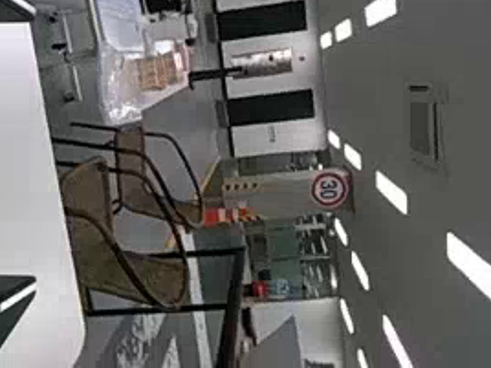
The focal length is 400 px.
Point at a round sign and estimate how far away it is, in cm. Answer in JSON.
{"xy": [330, 185], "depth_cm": 485.4}
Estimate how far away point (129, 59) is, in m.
1.24
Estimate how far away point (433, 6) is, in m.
3.60
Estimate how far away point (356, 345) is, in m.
8.54
